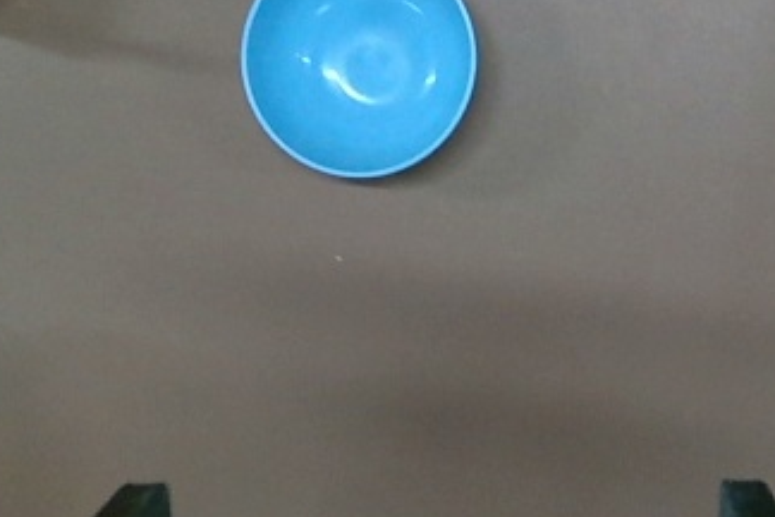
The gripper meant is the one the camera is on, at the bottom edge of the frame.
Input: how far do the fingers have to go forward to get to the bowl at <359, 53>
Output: About 0.402 m.
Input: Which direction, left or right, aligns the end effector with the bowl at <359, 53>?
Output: From what I can see, left.
